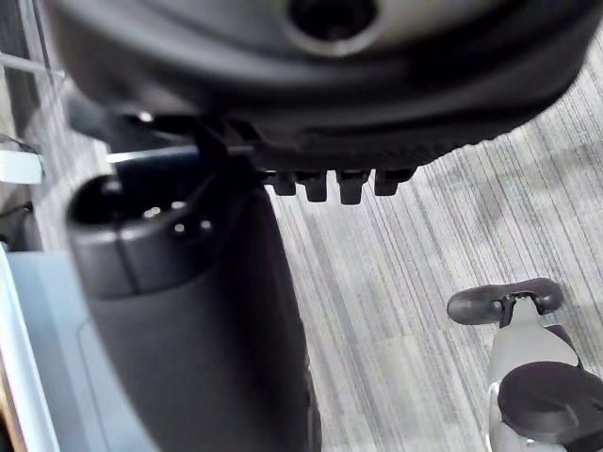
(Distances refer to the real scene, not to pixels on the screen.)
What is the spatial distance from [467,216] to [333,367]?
1.755 ft

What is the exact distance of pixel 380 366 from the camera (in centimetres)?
72.5

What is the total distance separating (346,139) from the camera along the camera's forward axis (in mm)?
63

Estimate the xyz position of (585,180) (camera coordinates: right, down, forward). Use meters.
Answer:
(0.474, -0.087, 0.480)

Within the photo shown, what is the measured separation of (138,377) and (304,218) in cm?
71.0

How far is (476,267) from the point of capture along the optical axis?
0.581 meters

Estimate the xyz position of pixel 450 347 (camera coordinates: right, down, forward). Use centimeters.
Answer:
(31.6, 25.8, 63.1)

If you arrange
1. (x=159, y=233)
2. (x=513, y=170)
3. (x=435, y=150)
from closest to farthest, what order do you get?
(x=159, y=233)
(x=435, y=150)
(x=513, y=170)

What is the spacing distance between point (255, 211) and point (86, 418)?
54.6 cm

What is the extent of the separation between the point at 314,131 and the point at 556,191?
2.052 feet

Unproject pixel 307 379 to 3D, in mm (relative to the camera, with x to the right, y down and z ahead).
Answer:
(0, 45, 87)

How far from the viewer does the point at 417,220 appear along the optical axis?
0.619 m

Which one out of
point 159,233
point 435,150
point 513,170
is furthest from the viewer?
point 513,170

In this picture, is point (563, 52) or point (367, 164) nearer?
point (563, 52)

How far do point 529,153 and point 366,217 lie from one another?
32.4cm

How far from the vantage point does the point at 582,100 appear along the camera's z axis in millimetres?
464

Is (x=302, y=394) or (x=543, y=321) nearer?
(x=302, y=394)

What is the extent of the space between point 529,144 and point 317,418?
610mm

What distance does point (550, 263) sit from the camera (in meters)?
0.524

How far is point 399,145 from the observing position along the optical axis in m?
0.067

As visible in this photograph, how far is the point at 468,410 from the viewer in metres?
0.634

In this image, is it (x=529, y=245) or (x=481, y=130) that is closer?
(x=481, y=130)

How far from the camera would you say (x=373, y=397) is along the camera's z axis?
0.751 metres
